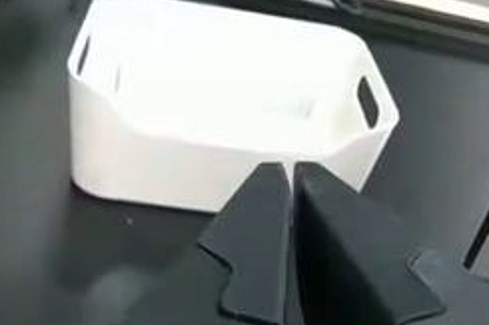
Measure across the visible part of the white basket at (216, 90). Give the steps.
Actual size ≈ 19.1 cm
Opposite edges: (70, 87), (387, 140)
Size in pixels = √((387 − 70)² + (140 − 87)²) = 321 px
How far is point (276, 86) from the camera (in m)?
0.510
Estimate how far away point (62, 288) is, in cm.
34.2
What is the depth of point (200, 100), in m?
0.506
